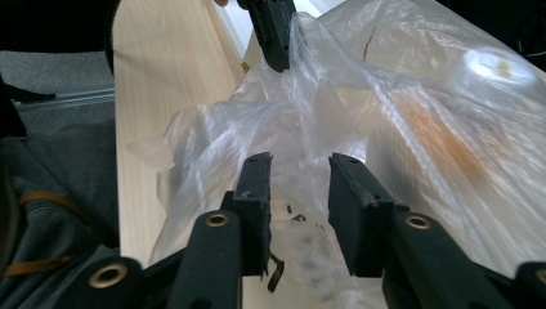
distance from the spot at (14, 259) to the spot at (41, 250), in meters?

0.02 meters

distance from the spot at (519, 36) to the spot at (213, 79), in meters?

1.50 meters

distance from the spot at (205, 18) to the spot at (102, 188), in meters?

0.31 meters

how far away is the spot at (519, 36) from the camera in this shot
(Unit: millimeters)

1224 millimeters

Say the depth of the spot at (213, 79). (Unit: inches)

15 inches

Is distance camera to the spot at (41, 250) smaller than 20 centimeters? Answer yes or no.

no

